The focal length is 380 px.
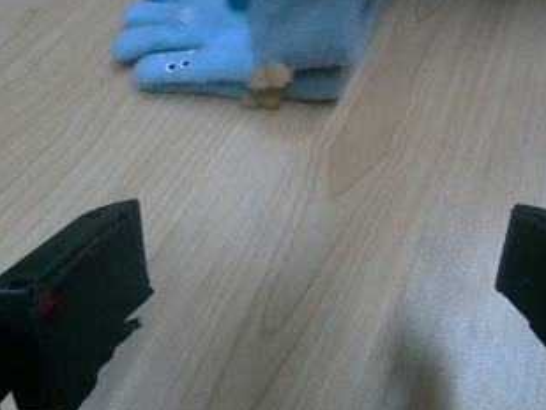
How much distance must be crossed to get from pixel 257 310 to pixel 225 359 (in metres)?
0.018

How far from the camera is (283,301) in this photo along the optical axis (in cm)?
12.7

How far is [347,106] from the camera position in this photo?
175 mm

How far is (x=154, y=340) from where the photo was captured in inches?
4.88

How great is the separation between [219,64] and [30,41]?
0.130 m

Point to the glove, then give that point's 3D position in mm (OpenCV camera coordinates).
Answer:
(250, 36), at (-10, -75, 170)

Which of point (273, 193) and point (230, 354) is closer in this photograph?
point (230, 354)

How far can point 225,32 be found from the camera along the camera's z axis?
0.182 m

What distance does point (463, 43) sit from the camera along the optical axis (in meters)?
0.195

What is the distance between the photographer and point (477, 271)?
128mm

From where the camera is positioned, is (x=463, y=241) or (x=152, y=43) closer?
(x=463, y=241)

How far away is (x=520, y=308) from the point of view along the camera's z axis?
0.084 m

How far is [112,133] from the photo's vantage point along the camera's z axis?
0.578ft

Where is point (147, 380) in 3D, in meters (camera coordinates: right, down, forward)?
(-0.038, 0.054, 0.117)

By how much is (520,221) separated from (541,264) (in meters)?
0.010

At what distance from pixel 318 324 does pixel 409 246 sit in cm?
4.3

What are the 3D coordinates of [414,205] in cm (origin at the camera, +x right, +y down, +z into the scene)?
(5.4, 0.0, 14.4)

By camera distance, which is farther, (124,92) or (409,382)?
(124,92)
